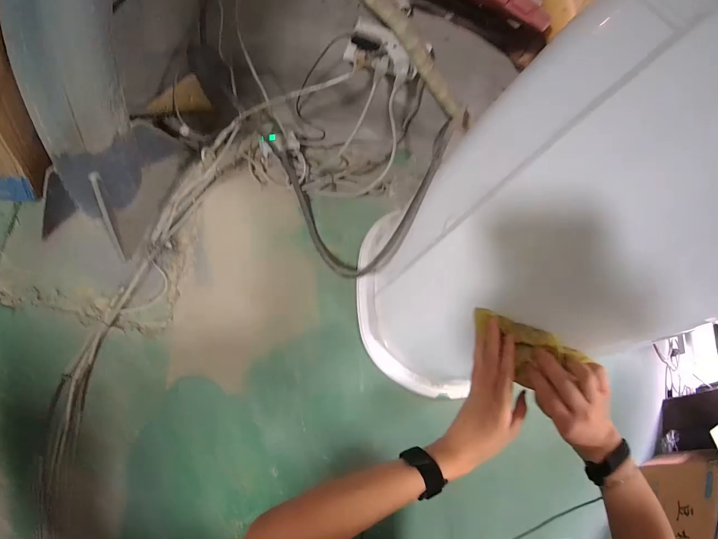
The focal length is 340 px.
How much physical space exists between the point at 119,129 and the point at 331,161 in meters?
0.461

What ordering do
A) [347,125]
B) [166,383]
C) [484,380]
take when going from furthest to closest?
[347,125] > [166,383] > [484,380]

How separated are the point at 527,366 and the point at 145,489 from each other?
2.074 feet

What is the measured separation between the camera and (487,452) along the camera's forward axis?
0.304 meters

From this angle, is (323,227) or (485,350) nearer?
(485,350)

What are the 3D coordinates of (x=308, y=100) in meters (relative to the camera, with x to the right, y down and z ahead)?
(-0.119, -0.382, 0.693)

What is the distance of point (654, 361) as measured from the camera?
3.307 ft

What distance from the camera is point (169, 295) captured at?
0.551 m

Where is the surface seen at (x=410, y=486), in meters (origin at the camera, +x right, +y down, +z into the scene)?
(0.047, 0.210, 0.279)

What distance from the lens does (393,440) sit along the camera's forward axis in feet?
1.898

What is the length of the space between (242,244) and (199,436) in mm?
358

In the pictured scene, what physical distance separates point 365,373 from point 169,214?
484 mm

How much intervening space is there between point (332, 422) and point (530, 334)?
383 millimetres

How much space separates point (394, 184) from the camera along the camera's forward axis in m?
0.781

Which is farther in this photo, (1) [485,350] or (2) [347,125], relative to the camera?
(2) [347,125]

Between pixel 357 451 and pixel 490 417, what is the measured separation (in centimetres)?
33.3

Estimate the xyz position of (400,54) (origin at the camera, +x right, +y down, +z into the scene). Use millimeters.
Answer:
(66, -396, 529)

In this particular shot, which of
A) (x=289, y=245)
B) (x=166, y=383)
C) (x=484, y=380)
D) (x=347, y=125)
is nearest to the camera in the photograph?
(x=484, y=380)

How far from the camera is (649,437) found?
2.778 feet

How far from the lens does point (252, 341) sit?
55.3 centimetres

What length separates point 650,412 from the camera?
0.909 meters

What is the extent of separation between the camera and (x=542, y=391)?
0.946 feet
